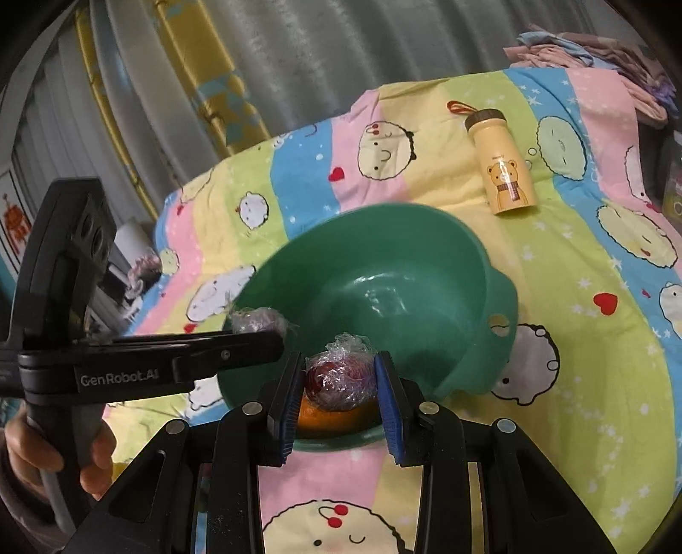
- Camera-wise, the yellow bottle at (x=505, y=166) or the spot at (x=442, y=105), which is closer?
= yellow bottle at (x=505, y=166)
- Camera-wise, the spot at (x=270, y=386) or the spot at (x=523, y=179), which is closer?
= spot at (x=270, y=386)
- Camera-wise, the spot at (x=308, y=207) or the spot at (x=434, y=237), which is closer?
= spot at (x=434, y=237)
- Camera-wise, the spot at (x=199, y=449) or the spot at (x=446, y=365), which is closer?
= spot at (x=199, y=449)
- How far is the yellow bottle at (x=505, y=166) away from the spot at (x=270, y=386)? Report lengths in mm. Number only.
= 330
